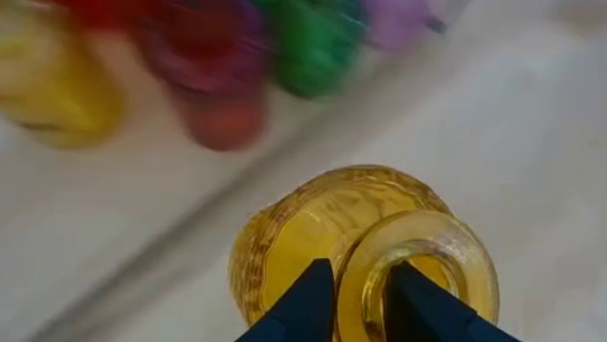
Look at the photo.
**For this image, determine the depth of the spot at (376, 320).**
It's about 0.096 metres away.

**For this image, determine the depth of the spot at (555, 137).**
It's about 0.356 metres away.

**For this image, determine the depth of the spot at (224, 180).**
It's about 0.275 metres away.

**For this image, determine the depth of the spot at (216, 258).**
It's about 0.304 metres away.

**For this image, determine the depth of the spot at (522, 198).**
It's about 0.339 metres away.

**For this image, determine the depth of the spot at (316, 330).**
It's about 0.066 metres away.

